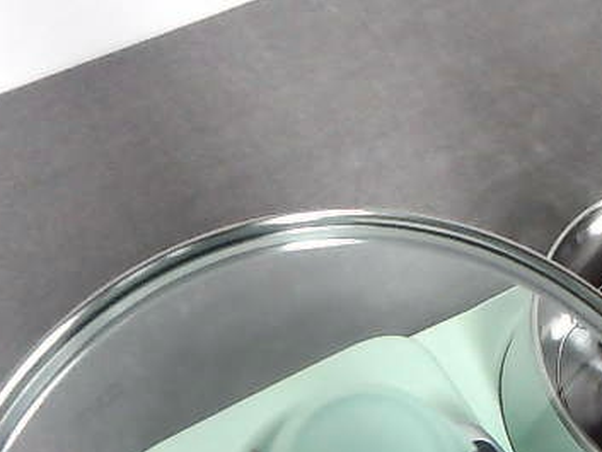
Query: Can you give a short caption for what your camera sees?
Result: A clear round lid with a shiny rim is seen over a grey surface, with pale green items and a shiny metal container nearby.
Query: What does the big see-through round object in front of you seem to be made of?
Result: It seems to be made of clear glass with a shiny metal rim.
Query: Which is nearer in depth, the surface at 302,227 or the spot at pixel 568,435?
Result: the surface at 302,227
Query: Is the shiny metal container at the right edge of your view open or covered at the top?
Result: Open at the top
